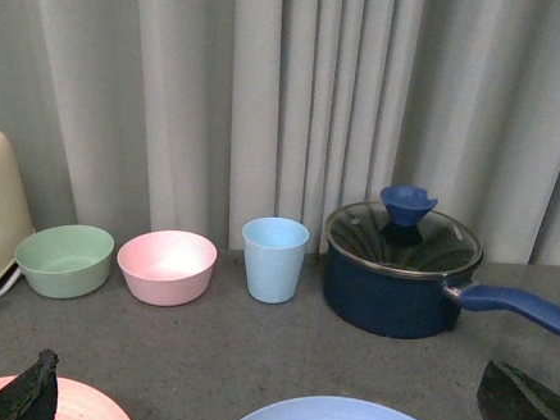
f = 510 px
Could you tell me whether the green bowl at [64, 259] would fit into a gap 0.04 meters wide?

no

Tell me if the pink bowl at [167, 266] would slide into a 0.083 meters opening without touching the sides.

no

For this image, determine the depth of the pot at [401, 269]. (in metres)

approx. 0.506 meters

